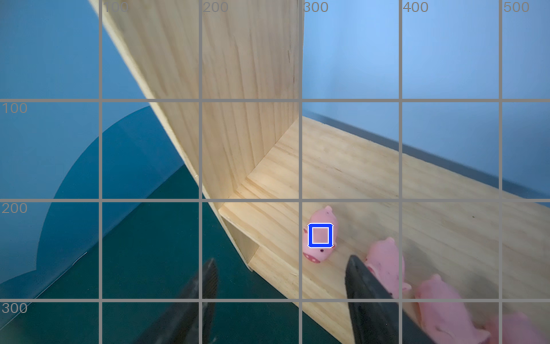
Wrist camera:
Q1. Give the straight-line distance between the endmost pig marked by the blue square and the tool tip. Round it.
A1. 4 inches.

